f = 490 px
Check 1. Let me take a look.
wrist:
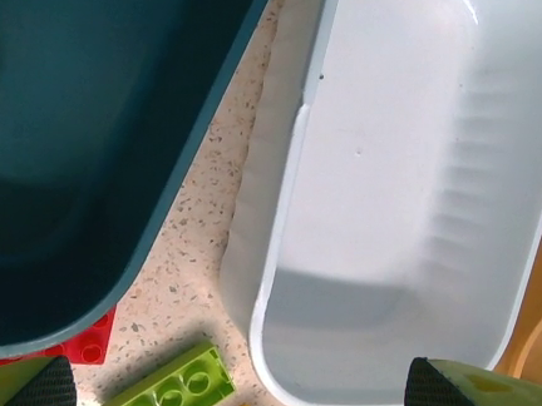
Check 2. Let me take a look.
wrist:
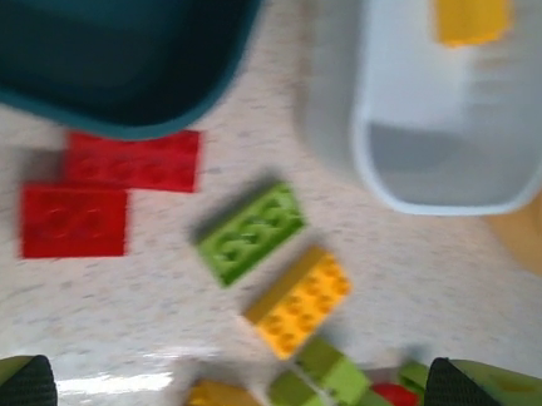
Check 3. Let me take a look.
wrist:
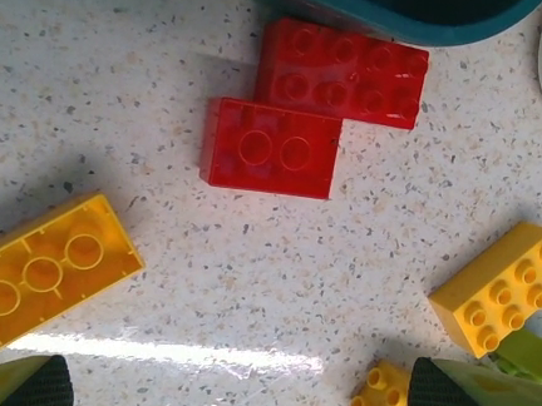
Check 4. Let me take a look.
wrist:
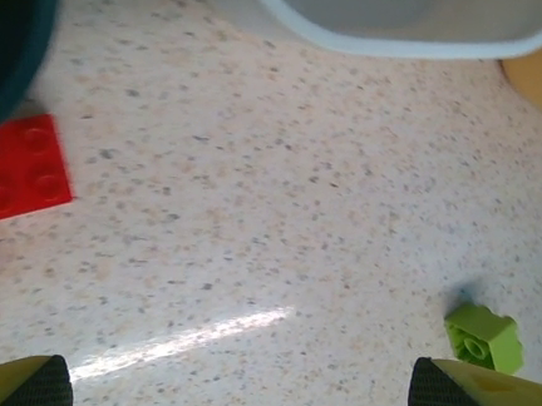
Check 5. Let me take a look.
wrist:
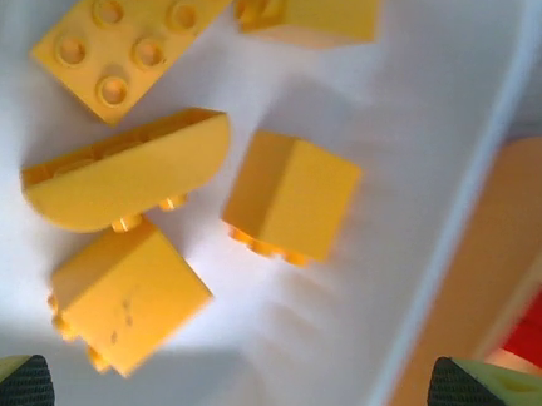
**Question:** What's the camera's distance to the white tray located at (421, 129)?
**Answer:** 19.0 centimeters

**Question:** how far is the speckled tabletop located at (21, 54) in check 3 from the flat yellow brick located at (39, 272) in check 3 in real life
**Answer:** 7.7 centimeters

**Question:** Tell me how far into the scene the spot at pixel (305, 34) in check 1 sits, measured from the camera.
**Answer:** 19.9 centimeters

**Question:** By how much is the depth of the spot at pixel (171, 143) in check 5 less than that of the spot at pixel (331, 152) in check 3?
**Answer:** 4.3 centimeters

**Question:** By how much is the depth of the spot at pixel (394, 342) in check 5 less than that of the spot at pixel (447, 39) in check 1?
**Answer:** 12.7 centimeters

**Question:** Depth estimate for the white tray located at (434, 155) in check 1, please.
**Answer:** 31.2 centimeters

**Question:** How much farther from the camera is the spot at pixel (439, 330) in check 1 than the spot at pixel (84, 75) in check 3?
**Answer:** 12.4 centimeters

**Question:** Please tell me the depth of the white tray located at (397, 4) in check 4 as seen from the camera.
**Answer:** 23.6 centimeters

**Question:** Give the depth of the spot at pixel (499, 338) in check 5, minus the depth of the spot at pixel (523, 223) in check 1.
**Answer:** -8.6 centimeters

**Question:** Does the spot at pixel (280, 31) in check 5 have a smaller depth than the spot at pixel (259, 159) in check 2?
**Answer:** yes

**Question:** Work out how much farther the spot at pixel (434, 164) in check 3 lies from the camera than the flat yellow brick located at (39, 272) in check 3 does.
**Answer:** 6.9 centimeters

